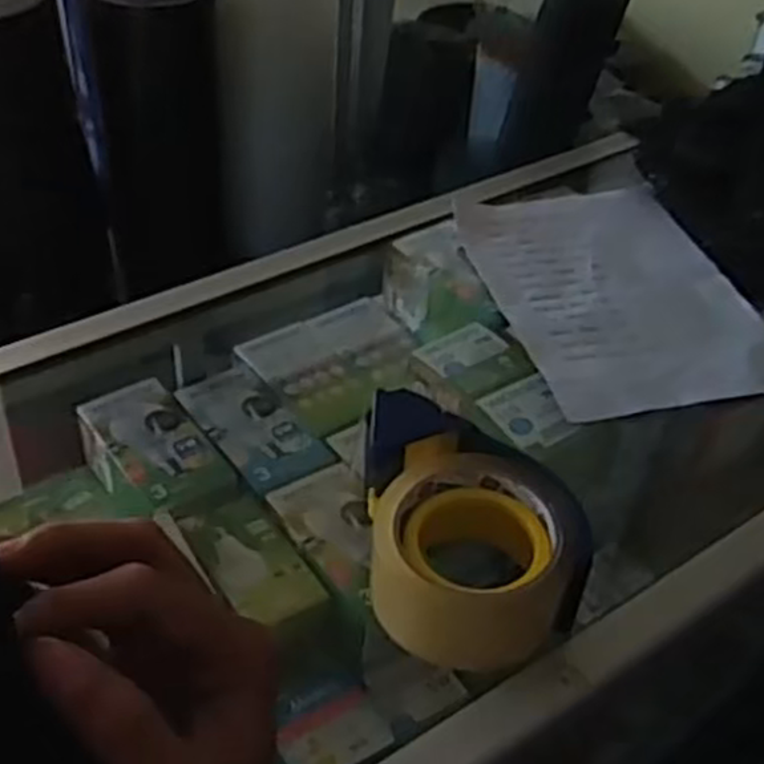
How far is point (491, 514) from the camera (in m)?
0.461
